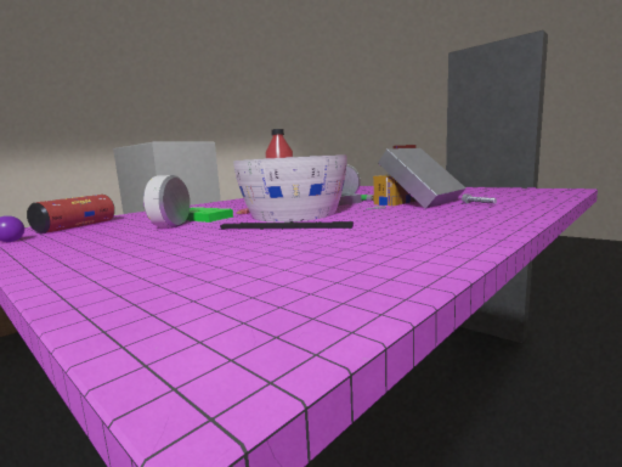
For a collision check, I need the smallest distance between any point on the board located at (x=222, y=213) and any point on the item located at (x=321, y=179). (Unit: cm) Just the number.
3
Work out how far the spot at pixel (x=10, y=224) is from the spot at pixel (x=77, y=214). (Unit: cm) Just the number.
11
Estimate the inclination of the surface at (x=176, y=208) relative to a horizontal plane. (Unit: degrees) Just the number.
90
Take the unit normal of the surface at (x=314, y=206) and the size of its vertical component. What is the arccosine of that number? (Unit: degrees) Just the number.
70
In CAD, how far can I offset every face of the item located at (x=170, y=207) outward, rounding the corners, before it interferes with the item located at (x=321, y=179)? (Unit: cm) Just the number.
9
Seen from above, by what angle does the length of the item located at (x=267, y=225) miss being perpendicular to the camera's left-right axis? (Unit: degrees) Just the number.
77
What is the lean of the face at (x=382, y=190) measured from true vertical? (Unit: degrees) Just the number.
0
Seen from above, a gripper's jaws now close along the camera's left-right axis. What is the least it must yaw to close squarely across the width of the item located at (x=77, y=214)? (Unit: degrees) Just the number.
21
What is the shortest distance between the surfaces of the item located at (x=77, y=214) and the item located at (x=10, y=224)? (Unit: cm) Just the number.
3
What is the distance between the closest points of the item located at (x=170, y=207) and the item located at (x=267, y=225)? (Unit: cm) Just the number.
9
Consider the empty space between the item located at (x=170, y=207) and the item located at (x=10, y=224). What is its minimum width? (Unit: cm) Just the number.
18
